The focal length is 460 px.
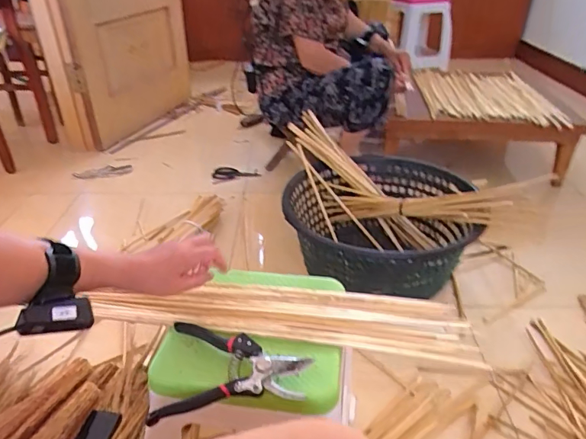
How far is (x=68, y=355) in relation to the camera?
101.9cm

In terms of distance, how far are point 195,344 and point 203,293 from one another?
0.293 ft

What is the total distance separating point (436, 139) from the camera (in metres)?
1.698

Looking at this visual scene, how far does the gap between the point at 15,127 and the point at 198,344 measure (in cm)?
213.2

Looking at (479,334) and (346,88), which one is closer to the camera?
(479,334)

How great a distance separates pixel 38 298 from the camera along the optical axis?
1.503 feet

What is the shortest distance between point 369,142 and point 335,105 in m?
0.500

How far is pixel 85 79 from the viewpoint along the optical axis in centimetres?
190.3

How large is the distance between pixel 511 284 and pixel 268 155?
3.694ft

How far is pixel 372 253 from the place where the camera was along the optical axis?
0.970 m

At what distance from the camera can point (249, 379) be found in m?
0.521

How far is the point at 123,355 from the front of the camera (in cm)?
98.4

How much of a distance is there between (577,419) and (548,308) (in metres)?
0.336

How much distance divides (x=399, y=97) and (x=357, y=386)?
1059 millimetres

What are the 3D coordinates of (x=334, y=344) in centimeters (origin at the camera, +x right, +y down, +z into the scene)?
(5.4, 16.4, 58.9)

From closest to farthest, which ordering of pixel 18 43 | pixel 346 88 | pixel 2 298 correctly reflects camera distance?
pixel 2 298 → pixel 346 88 → pixel 18 43

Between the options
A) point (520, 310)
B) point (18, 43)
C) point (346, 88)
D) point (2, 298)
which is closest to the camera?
point (2, 298)

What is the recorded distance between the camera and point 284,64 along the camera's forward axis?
1.584 metres

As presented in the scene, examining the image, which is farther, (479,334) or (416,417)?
(479,334)

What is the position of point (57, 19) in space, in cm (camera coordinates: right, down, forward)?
(-90.0, -76.0, 176.9)

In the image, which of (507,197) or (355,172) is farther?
(355,172)

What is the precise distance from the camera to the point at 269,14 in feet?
5.080

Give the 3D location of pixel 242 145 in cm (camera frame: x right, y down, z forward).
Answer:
(-23.5, -33.7, 211.1)
